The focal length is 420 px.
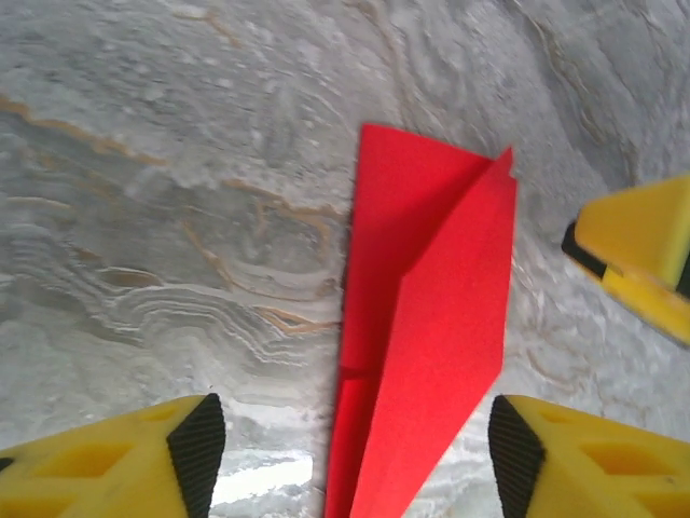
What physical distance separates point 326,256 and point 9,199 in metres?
0.10

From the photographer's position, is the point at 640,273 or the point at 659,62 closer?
the point at 640,273

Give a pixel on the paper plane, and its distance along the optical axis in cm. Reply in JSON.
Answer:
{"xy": [431, 313], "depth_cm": 17.7}

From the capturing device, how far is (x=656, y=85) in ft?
0.94

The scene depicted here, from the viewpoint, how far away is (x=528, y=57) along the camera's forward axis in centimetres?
21.8

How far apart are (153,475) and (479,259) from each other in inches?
6.29

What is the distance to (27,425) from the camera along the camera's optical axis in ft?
0.37

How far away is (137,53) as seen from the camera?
0.12 metres

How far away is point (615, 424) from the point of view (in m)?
0.07

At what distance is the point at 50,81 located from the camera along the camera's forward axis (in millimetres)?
114

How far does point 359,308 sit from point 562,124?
162 mm

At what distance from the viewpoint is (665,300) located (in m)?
0.14

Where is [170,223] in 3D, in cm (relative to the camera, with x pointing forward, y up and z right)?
(13.0, 1.1, -5.5)

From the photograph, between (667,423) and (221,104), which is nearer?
(221,104)

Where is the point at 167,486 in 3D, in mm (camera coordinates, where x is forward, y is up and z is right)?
(70, -38, -31)

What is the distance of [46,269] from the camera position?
0.11m
